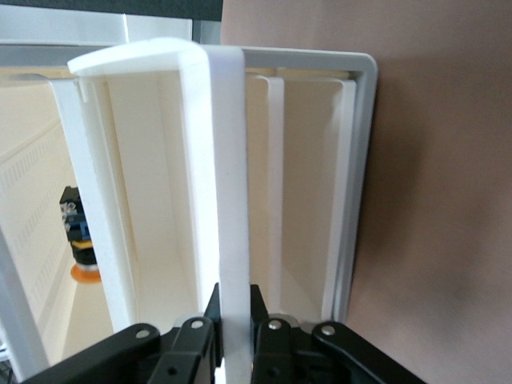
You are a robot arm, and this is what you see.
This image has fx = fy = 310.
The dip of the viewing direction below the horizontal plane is 20°.
